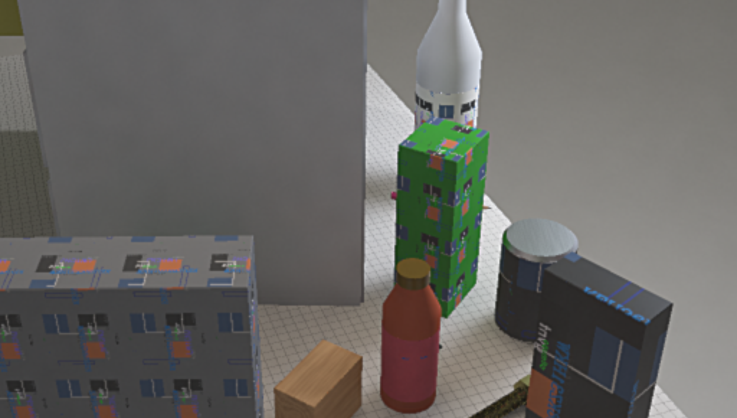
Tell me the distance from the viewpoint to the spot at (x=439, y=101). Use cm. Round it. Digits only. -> 117
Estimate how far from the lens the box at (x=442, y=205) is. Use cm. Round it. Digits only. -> 98
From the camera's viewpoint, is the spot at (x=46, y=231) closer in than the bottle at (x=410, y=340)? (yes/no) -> no
